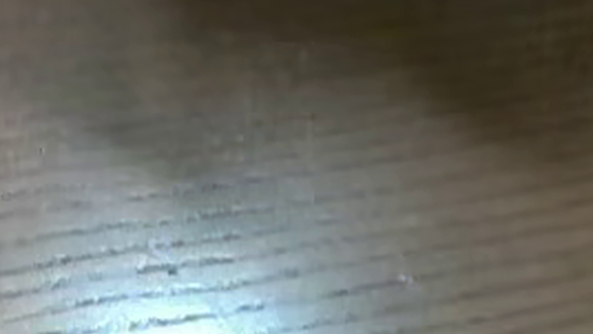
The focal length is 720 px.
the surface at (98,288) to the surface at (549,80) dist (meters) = 0.10
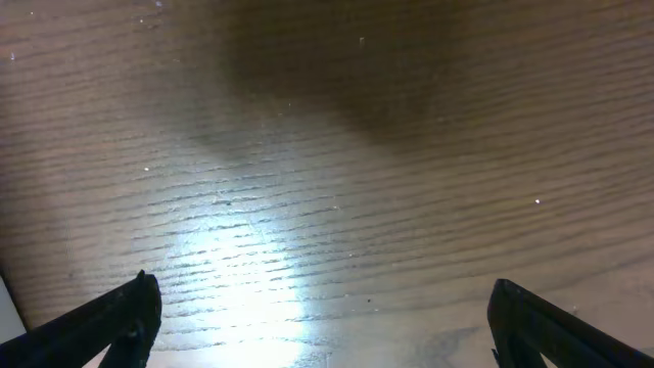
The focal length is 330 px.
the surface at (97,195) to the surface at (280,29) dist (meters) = 0.11
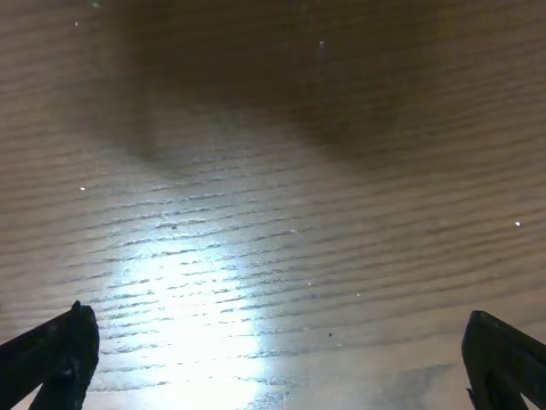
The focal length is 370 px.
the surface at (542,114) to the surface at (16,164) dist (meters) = 0.21
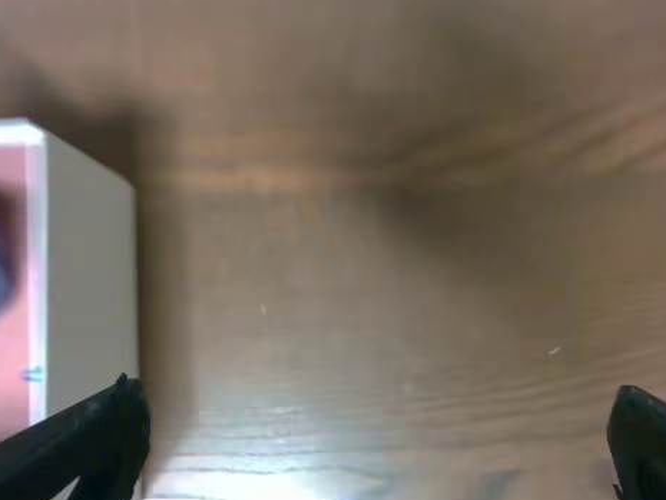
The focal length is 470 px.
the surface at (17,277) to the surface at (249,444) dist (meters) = 0.17
